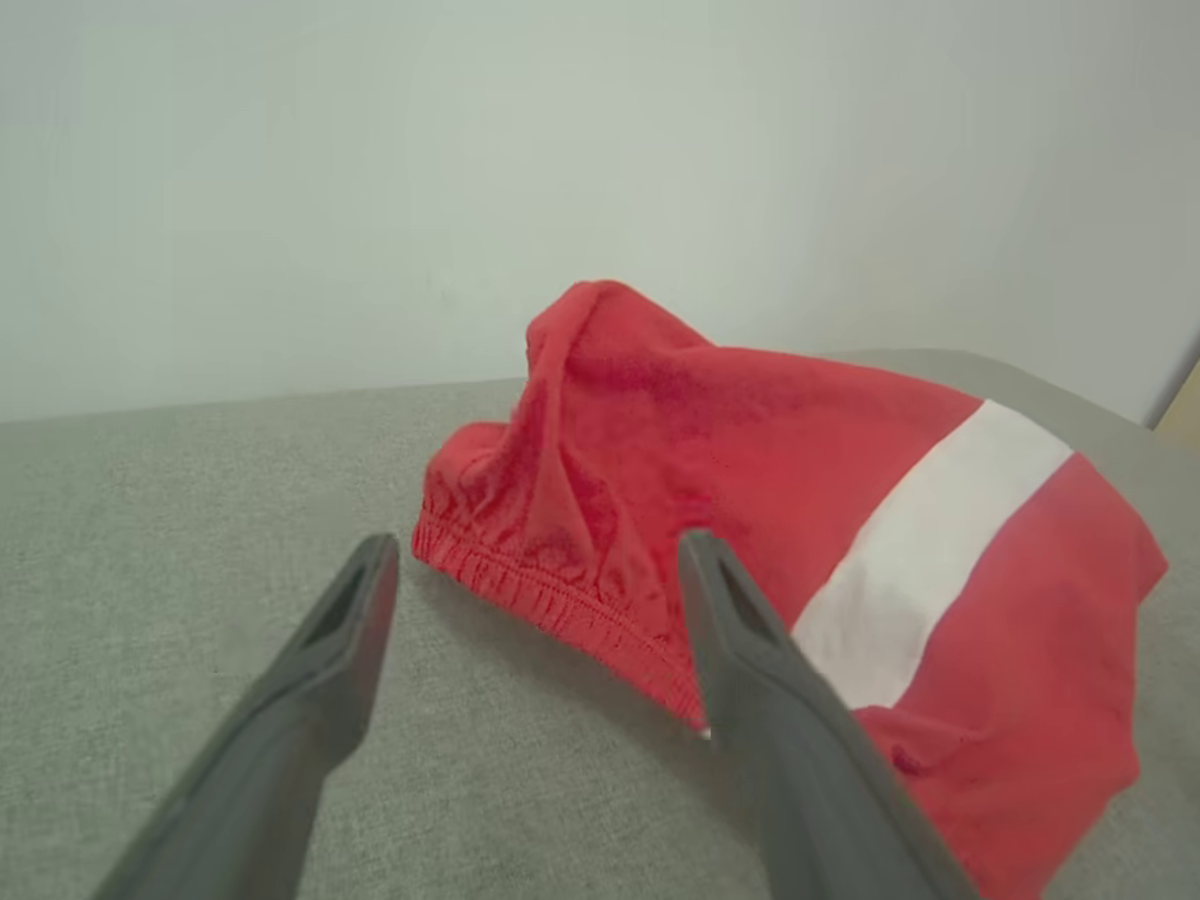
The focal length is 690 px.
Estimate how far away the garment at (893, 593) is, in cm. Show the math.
Real size ~ 21.6 cm
Opposite edges: (528, 369), (1132, 740)
Size in pixels = sqrt((1132 - 528)**2 + (740 - 369)**2) = 709 px
Distance = focal length * real size / size in pixels = 690 * 21.6 / 709 = 21.0 cm
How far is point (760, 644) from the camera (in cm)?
8.6
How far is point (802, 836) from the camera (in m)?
0.068
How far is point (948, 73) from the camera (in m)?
0.618
